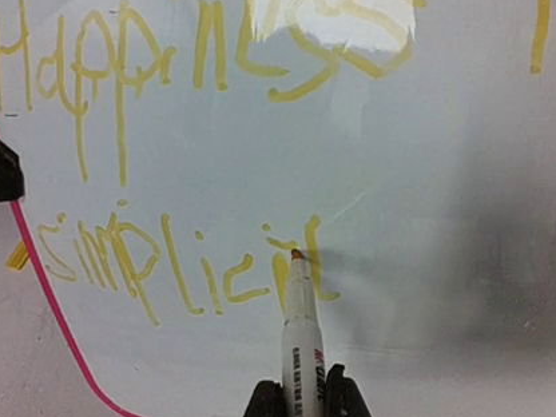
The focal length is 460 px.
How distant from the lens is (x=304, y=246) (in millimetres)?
143

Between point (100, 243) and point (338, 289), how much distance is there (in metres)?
0.098

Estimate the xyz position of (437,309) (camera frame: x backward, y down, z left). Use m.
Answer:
(-0.136, 0.032, -0.049)

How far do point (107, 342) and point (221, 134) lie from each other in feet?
0.437

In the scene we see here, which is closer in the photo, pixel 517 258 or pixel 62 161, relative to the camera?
pixel 517 258

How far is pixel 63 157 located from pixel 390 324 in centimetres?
13.4

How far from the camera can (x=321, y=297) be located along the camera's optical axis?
149 mm

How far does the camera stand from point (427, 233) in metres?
0.126

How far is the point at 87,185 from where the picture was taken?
0.545 ft

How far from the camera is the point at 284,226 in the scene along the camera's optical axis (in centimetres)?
14.2

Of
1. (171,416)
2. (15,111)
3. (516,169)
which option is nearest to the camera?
(516,169)

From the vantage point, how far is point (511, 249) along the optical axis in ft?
0.389

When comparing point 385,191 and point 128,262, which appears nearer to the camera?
point 385,191

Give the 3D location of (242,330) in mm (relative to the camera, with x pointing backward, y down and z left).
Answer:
(-169, 46, 13)

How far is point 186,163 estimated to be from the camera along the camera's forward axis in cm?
14.5

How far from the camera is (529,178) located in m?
0.108

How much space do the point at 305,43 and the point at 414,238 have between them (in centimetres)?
6.2

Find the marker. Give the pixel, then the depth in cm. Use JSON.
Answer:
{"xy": [297, 328], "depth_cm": 10.8}
